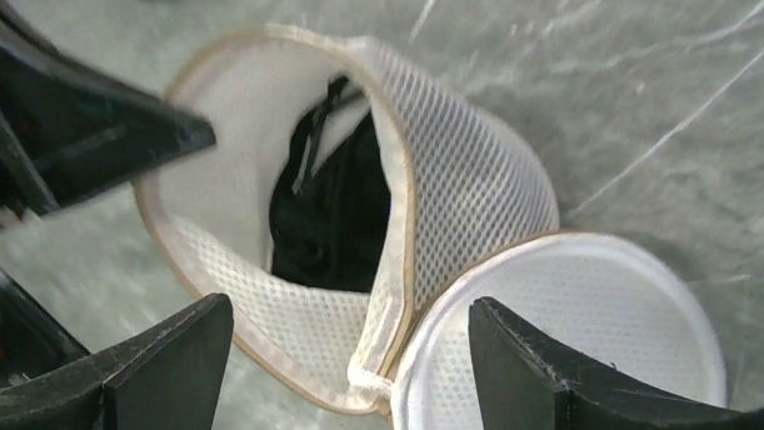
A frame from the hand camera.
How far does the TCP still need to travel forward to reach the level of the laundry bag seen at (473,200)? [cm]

approximately 9.2 centimetres

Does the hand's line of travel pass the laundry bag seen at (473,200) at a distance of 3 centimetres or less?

no

